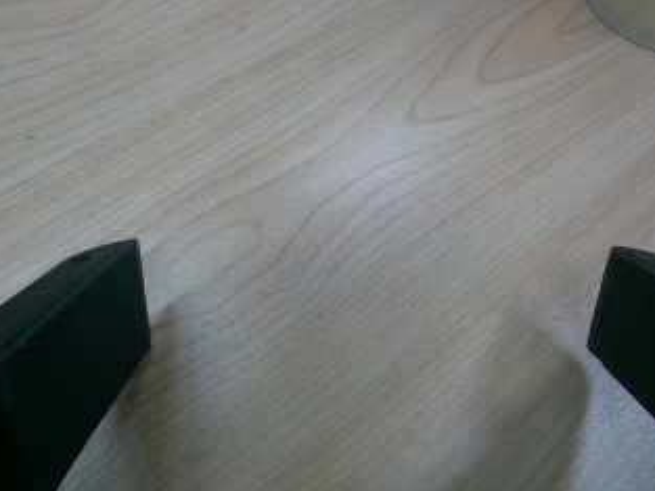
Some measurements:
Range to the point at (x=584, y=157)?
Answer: 4.9 in
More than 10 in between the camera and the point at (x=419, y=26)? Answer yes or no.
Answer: No
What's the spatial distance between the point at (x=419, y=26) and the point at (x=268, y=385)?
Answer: 4.7 in
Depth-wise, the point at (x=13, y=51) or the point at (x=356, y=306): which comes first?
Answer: The point at (x=356, y=306)
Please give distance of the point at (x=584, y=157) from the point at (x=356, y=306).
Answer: 3.1 in
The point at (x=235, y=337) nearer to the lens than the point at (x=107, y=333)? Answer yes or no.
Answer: No
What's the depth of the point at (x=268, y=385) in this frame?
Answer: 3.6 in
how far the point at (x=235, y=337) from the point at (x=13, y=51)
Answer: 4.4 in
